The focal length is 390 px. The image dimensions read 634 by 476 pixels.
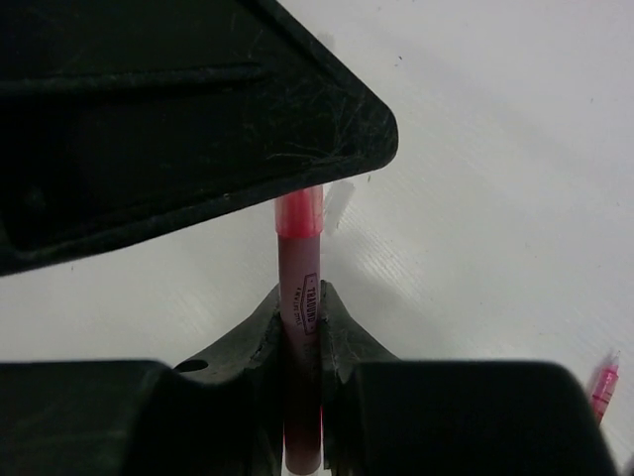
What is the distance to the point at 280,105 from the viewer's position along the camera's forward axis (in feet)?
0.238

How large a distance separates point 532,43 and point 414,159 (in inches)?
4.91

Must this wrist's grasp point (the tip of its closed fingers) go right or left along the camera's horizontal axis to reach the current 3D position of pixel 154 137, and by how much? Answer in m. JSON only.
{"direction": "left", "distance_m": 0.021}

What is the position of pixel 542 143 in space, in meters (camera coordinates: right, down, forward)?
(0.156, -0.068, 0.271)

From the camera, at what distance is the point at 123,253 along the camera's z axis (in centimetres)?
32.2

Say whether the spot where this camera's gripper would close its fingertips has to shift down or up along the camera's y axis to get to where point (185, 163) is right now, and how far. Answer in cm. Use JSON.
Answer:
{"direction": "up", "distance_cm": 3.2}

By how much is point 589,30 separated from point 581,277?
0.182 meters

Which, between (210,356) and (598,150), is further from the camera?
(598,150)

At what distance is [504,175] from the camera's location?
0.272m

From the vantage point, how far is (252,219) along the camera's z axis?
30.4 centimetres

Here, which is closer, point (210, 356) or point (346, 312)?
point (210, 356)

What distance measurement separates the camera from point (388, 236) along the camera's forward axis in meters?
0.280

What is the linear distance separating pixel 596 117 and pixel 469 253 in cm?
13.0

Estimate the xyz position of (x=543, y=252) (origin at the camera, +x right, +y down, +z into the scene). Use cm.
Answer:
(14.8, 0.8, 25.6)

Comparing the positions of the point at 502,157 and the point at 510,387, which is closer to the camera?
the point at 510,387

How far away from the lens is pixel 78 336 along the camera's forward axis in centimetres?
31.3

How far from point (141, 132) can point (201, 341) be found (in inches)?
10.02

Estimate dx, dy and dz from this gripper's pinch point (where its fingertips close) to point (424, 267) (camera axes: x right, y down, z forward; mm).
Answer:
(78, -1, 121)

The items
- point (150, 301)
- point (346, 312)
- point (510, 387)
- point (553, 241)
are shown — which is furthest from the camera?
point (150, 301)

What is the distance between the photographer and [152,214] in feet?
0.202

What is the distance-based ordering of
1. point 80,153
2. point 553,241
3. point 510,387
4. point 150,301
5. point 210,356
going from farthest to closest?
point 150,301 → point 553,241 → point 210,356 → point 80,153 → point 510,387

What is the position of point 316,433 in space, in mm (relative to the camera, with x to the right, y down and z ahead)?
(-1, 54, 109)

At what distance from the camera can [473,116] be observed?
286mm

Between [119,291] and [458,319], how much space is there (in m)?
0.260

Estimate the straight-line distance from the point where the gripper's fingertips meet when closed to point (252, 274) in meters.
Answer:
0.152

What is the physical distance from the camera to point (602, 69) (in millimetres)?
274

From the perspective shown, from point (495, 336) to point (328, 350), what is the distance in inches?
8.10
